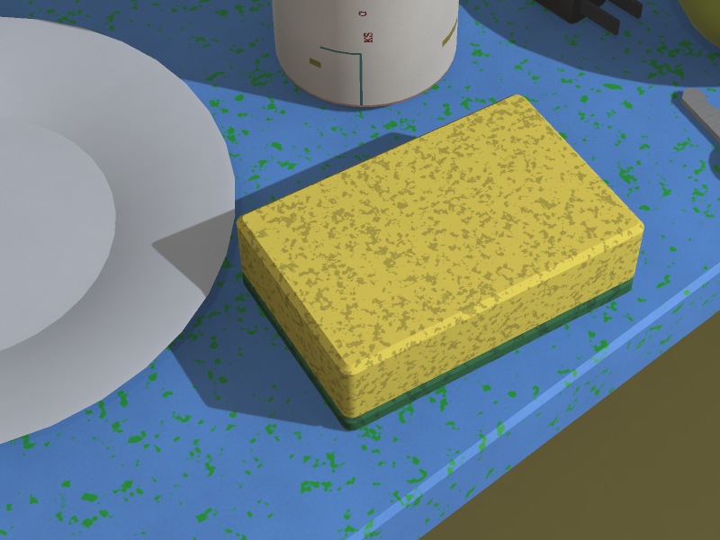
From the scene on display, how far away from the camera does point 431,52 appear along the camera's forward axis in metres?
0.52

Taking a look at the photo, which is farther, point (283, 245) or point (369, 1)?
point (369, 1)

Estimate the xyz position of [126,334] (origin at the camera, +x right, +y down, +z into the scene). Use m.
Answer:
(-0.071, 0.020, 0.456)

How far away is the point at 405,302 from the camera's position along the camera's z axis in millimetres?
437

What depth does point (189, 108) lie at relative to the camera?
51.4cm

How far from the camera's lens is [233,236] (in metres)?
0.50

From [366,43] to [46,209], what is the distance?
12.0 cm

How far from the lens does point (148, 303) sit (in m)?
0.46

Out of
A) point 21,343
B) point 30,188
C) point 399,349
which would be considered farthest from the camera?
point 30,188

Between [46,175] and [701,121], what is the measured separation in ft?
0.74

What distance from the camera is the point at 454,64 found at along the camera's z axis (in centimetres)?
54.6

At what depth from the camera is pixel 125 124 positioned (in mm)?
514

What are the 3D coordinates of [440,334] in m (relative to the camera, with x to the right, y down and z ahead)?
(0.023, 0.019, 0.434)

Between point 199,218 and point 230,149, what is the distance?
0.04 m

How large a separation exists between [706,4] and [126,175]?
205 mm

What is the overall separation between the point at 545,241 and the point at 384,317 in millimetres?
56

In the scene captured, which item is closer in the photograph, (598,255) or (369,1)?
(598,255)

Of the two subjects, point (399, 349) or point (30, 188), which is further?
point (30, 188)

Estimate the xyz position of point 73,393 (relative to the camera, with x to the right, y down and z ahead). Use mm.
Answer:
(-84, 36, 441)

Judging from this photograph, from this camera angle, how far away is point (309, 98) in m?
0.54

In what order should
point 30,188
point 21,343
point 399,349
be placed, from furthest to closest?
1. point 30,188
2. point 21,343
3. point 399,349

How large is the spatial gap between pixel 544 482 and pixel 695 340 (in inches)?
9.51

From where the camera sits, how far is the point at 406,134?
524 millimetres
